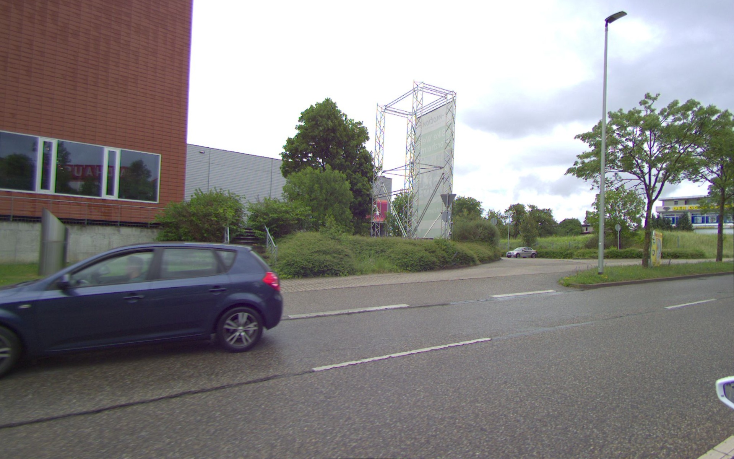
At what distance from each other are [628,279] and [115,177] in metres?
24.0

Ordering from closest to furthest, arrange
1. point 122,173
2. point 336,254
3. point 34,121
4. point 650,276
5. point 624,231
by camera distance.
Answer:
point 336,254 < point 650,276 < point 34,121 < point 122,173 < point 624,231

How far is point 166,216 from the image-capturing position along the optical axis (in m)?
17.0

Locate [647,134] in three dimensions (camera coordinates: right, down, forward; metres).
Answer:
(13.57, -4.60, 18.41)

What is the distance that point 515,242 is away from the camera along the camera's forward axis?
182 ft

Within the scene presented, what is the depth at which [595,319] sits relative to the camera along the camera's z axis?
278 inches

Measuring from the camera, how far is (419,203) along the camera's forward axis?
2532cm

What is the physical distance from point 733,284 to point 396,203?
70.0ft

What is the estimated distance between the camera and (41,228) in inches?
644

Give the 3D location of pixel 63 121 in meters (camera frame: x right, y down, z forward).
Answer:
(-14.75, -5.11, 18.10)

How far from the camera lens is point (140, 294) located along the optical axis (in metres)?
4.66

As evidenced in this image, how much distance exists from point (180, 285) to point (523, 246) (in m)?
50.5

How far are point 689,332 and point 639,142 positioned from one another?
15624mm

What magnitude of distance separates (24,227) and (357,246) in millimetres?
14255

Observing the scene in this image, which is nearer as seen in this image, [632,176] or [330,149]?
[632,176]

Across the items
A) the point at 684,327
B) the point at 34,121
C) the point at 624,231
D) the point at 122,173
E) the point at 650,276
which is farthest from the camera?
the point at 624,231

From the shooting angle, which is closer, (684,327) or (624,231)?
(684,327)

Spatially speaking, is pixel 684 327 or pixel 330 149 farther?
pixel 330 149

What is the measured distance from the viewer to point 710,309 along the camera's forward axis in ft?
27.4

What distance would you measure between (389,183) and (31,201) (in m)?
51.7

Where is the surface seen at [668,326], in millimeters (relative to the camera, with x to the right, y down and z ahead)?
(5111, 1555, 6441)

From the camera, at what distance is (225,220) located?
16.3 metres

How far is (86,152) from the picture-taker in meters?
27.4
